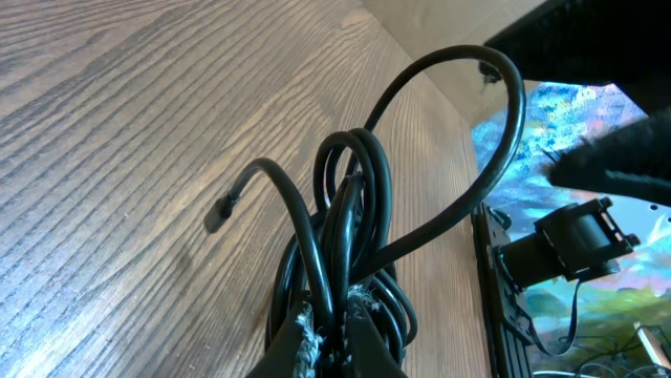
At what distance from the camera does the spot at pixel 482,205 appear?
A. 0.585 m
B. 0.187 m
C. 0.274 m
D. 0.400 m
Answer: A. 0.585 m
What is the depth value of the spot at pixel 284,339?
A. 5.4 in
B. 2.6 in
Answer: B. 2.6 in
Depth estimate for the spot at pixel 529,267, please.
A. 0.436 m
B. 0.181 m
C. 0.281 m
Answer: A. 0.436 m
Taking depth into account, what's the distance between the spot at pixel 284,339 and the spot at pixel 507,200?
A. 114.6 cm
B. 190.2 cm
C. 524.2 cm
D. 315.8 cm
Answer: A. 114.6 cm
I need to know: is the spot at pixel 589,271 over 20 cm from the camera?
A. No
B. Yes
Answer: B. Yes
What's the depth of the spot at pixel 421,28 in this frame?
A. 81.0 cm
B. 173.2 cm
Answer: A. 81.0 cm
